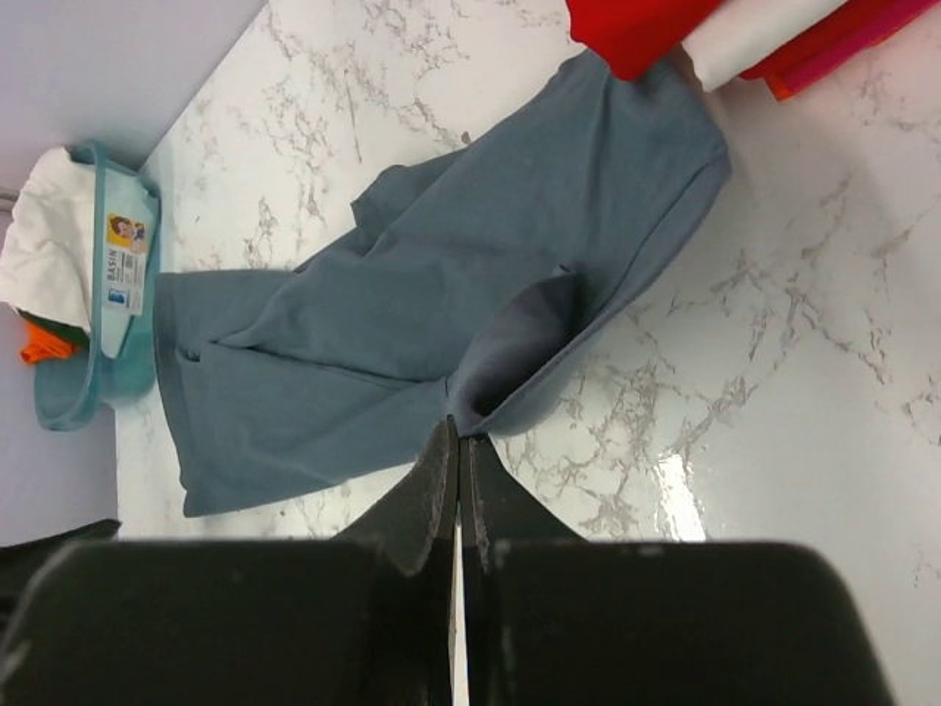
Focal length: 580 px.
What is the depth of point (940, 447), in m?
0.225
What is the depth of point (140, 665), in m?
0.030
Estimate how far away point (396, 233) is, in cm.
39.9
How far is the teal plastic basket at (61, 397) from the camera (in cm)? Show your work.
True size ≈ 33.6 cm
Opposite edges: (87, 422), (128, 169)
Size in the image = √((128 − 87)² + (422 − 169)²) = 256 px
Distance from the camera = focal length × true size ÷ size in the image = 580 × 33.6 ÷ 256 = 76.1 cm
